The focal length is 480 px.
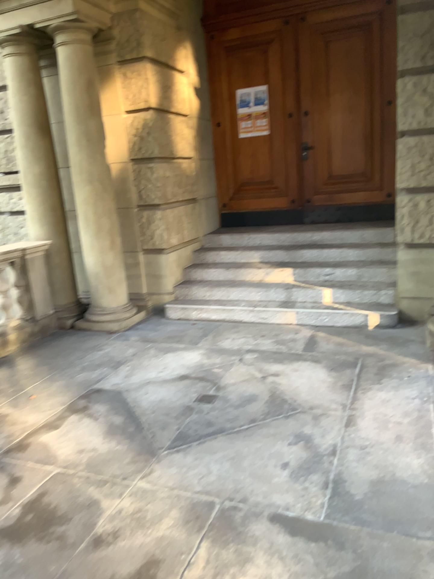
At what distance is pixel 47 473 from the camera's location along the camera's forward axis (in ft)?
8.75

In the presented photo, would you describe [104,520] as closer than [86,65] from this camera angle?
Yes

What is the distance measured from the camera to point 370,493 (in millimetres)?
2295

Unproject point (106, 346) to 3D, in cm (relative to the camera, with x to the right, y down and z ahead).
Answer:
(-107, 61, 465)

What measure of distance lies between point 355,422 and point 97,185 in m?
3.49

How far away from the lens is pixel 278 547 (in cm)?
202

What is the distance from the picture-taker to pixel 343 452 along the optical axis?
2.64 m

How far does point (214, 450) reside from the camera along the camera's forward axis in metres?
2.76

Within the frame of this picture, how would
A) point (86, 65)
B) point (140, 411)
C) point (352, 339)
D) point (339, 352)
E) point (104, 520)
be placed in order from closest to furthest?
1. point (104, 520)
2. point (140, 411)
3. point (339, 352)
4. point (352, 339)
5. point (86, 65)

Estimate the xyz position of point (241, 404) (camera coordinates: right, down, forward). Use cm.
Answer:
(18, 84, 329)

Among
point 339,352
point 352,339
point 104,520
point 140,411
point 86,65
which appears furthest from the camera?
point 86,65

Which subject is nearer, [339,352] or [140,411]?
[140,411]

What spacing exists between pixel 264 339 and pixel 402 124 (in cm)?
229

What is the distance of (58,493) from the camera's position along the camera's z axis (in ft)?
8.14

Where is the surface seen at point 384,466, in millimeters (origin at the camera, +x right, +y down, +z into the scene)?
(879, 954, 2492)

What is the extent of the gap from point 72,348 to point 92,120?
233 cm

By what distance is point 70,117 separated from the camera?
4.77 meters

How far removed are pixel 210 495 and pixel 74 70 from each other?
4153 mm

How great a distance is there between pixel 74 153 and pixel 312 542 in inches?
164

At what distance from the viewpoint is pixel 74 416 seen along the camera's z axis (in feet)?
10.8

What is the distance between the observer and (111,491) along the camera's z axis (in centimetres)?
247

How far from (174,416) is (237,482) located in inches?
33.1

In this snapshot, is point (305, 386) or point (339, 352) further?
point (339, 352)
